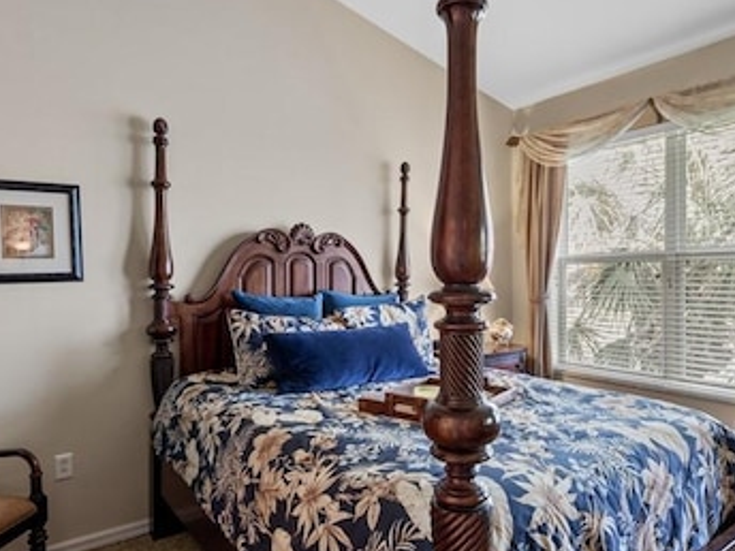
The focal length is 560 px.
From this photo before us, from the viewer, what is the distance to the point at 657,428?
5.72ft

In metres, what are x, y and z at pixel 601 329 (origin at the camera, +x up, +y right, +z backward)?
(-0.37, 1.61, -3.72)

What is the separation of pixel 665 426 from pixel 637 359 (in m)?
1.88

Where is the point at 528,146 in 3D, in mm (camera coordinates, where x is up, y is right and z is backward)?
(934, 1178, -3983)

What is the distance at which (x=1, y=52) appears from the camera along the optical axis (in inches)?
97.2

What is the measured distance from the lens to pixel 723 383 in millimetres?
3041

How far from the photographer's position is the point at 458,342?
0.97 meters

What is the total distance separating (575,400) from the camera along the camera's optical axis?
2136mm

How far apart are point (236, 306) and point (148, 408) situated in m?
0.64

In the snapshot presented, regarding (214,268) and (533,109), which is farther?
(533,109)

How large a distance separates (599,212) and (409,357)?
1960 millimetres

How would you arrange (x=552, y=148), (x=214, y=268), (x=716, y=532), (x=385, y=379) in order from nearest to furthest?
(x=716, y=532) → (x=385, y=379) → (x=214, y=268) → (x=552, y=148)

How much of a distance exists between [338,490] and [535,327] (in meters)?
2.86

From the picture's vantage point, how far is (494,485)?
1299mm

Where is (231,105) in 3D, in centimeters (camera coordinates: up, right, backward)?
(89, -70, -303)

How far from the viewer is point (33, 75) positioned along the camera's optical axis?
2.53 meters

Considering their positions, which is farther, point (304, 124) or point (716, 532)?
point (304, 124)

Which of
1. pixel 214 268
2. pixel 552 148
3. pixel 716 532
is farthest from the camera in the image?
pixel 552 148

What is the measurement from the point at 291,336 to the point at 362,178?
139cm

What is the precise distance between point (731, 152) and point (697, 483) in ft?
7.03

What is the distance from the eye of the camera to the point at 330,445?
5.41ft

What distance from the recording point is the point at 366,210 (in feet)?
11.6

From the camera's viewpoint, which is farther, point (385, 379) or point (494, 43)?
point (494, 43)
